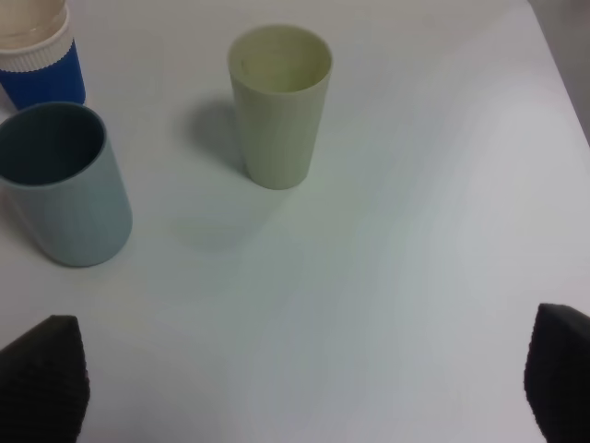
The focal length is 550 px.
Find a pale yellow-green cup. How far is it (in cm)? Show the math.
Location: (279, 62)
Endpoints: (280, 25), (280, 188)
Span in the image = 188 - 25 = 163 px
True span: about 12.1 cm
Depth = focal length * true span / span in the image = 550 * 12.1 / 163 = 40.8 cm
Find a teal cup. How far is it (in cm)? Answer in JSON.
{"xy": [75, 179], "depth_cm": 31.9}
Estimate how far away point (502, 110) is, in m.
0.52
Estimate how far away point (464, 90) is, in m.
0.53
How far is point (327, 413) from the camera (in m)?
0.34
